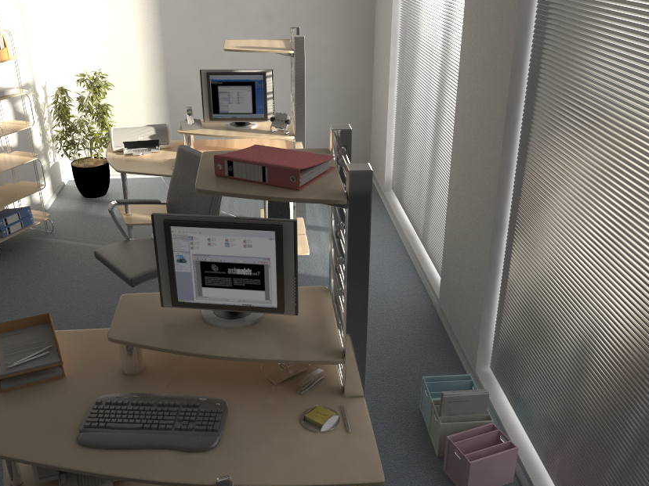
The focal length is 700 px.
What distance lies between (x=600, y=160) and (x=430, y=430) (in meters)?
1.54

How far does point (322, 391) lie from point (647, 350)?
107cm

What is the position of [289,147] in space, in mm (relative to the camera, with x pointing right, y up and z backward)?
(-261, 714, -5207)

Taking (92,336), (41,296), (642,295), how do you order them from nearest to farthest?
(642,295) → (92,336) → (41,296)

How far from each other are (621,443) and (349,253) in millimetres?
1148

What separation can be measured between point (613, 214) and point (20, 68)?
486cm

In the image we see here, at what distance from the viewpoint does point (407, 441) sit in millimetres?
3313

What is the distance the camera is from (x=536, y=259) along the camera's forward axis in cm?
306

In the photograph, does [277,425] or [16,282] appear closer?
[277,425]

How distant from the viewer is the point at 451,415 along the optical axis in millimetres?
3182

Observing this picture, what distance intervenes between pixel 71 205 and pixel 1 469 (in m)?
3.40

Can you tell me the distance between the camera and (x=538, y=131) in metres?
2.99

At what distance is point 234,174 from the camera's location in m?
2.28

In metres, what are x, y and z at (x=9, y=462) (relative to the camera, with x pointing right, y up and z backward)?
(-1.19, -0.83, -2.58)

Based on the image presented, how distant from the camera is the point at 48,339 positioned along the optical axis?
263cm

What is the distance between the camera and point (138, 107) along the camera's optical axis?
656 cm

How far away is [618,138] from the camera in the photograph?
2.35 meters

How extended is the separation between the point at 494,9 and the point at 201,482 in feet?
8.15

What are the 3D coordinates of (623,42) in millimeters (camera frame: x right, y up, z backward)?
(969, 650, -2294)

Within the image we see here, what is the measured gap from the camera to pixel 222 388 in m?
2.47

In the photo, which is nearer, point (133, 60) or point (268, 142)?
point (268, 142)

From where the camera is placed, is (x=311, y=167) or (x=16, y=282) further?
(x=16, y=282)

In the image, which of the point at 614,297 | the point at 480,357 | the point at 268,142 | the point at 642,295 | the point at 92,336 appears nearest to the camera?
the point at 642,295
